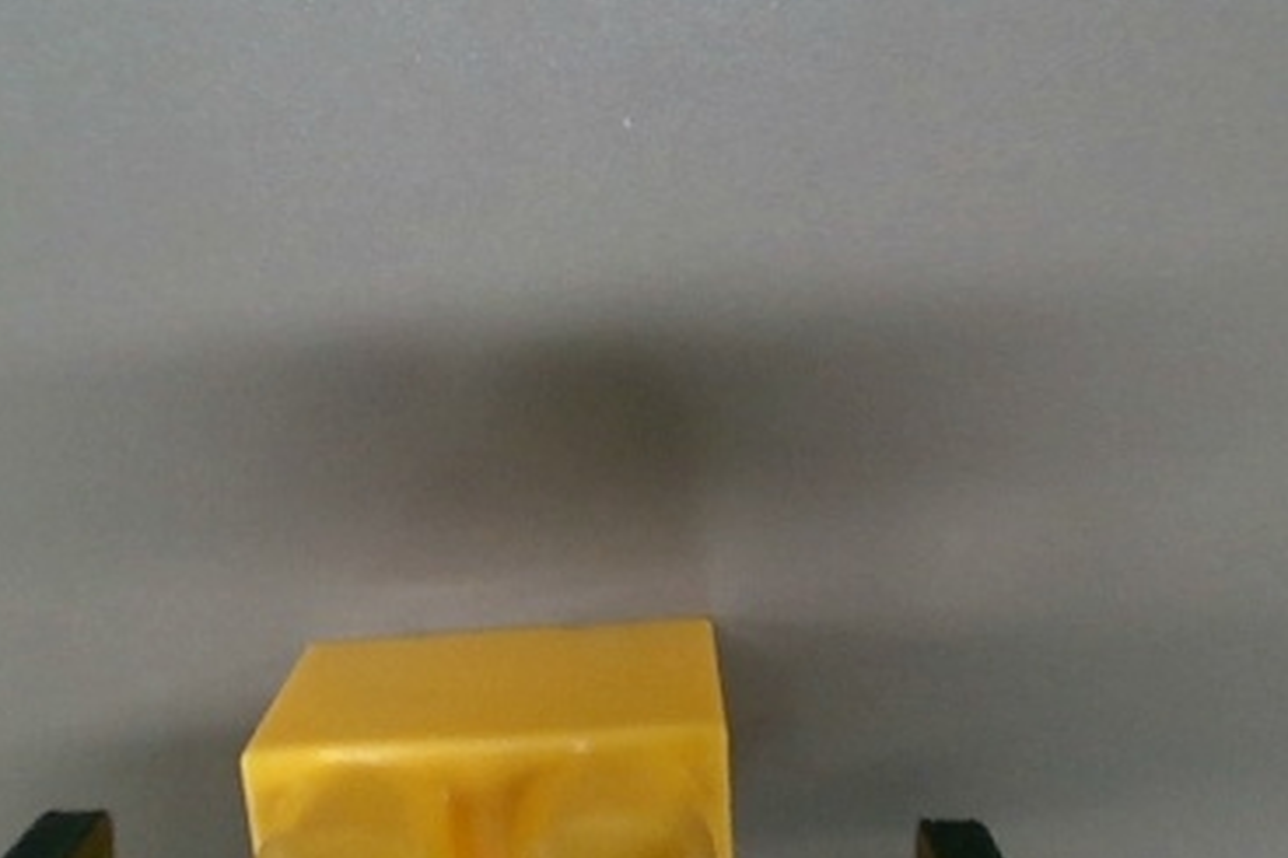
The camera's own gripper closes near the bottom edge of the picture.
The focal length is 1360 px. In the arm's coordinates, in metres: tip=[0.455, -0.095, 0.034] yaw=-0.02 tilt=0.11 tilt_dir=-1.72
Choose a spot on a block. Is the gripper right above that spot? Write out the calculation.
Block: pixel (491, 824)
Where the gripper would land: (520, 847)
Error right in the image ~ -0.004 m
Error up in the image ~ 0.000 m
Image right, in the arm's axes = (cos(yaw), sin(yaw)) = (cos(-0.02), sin(-0.02)) = (1.000, -0.020)
Image up, in the arm's axes = (-sin(yaw), cos(yaw)) = (0.020, 1.000)
Move = error right * image right + error up * image up = -0.004 * (1.000, -0.020) + 0.000 * (0.020, 1.000) = (-0.004, 0.000) m
Target = tip + move = (0.455, -0.095) + (-0.004, 0.000) = (0.451, -0.095) m
Distance to move = sqrt((-0.004)**2 + 0.000**2) = 0.004 m
Lined up (within 0.02 m)? 0.004 < 0.02, so yes
